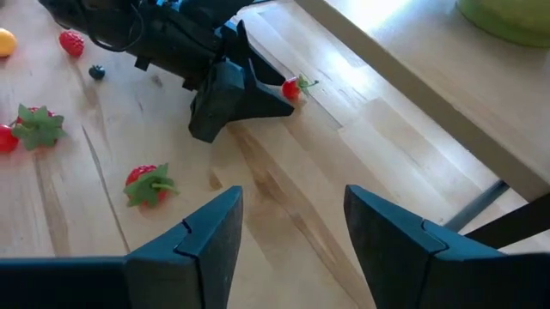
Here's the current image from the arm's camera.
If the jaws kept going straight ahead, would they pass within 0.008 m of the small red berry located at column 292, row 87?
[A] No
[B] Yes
A
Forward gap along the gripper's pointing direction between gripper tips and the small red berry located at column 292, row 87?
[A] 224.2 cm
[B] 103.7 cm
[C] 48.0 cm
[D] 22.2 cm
D
